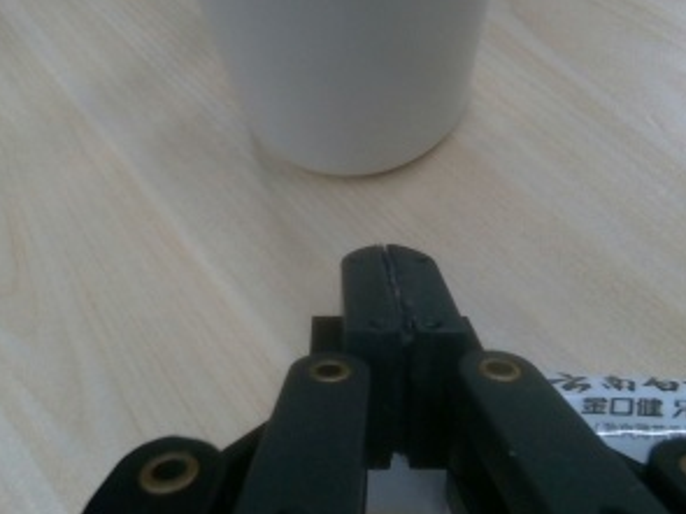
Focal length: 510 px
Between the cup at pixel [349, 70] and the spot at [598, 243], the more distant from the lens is the spot at [598, 243].
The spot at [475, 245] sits 13.5 cm from the camera.
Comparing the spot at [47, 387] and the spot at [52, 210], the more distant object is the spot at [52, 210].
